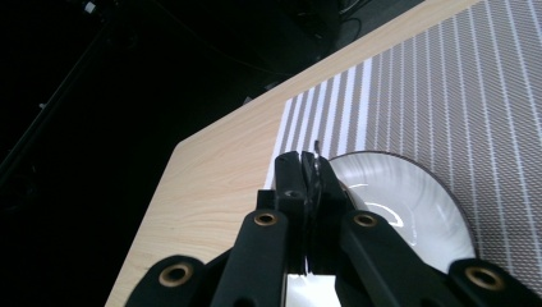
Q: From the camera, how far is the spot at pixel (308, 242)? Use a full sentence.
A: The spot at pixel (308, 242) has a depth from the camera of 81 mm.
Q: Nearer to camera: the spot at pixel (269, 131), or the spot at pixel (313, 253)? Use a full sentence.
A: Between the spot at pixel (269, 131) and the spot at pixel (313, 253), the one that comes first in depth is the spot at pixel (313, 253).
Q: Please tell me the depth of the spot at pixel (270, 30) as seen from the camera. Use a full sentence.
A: Judging by eye, the spot at pixel (270, 30) is 1469 mm from the camera.
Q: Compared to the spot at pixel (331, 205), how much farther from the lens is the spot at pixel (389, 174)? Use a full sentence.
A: The additional distance from the camera to the spot at pixel (389, 174), beyond the spot at pixel (331, 205), is 139 mm.
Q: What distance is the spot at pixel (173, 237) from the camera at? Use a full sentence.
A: The spot at pixel (173, 237) is at a depth of 526 mm.
